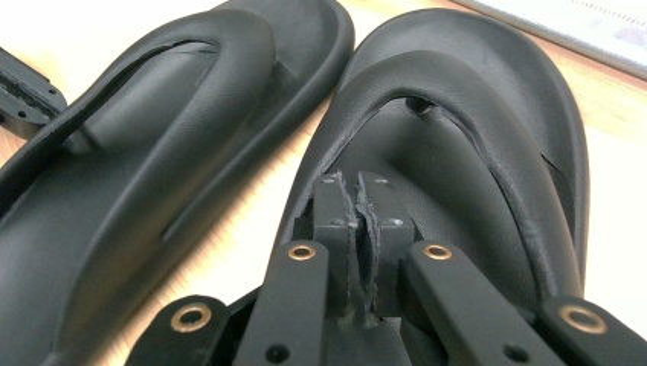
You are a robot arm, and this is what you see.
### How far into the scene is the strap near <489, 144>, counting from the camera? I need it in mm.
94 mm

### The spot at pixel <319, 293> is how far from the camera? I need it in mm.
61 mm

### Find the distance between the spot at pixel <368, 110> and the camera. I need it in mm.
122 mm

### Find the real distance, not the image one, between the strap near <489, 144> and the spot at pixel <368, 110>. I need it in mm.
44 mm

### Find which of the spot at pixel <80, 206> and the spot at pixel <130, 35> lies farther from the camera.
The spot at pixel <130, 35>

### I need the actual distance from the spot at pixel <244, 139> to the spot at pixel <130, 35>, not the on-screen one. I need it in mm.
168 mm

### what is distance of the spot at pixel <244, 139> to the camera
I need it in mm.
161 mm

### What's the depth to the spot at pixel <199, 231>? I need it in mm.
163 mm

